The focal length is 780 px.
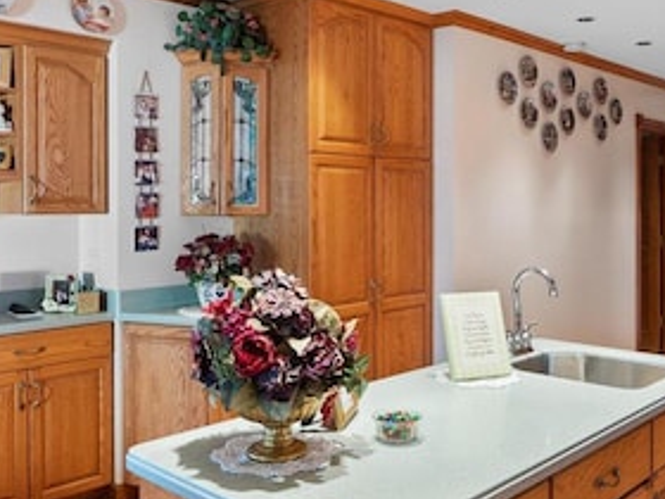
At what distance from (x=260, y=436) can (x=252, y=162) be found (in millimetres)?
2314

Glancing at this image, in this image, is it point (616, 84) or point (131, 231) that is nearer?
point (131, 231)

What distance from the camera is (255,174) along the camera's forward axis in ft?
13.0

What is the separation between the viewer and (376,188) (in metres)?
4.16

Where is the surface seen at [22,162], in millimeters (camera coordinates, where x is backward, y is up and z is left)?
(-3613, 395, 1378)

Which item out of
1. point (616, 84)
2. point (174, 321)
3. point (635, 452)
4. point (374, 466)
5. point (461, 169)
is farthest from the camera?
point (616, 84)

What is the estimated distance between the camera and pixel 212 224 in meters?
4.24

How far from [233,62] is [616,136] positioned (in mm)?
3350

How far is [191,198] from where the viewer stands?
13.1 ft

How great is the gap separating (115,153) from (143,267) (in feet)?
1.88

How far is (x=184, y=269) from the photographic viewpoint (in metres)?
3.91

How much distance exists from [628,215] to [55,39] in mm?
4418

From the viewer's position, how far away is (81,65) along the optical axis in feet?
12.3

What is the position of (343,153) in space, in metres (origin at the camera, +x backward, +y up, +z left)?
(-3.97, 0.49, -0.06)

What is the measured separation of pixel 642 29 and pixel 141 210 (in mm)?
3128

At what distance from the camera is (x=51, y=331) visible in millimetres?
3641

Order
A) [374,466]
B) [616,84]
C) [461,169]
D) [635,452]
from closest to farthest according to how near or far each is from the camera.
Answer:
[374,466], [635,452], [461,169], [616,84]

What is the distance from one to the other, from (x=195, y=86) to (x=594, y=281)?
330 cm

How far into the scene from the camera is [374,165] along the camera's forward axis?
4146 mm

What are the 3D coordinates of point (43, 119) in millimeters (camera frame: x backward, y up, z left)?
(-3649, 594, 1301)

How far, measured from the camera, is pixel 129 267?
154 inches

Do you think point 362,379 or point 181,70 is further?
point 181,70
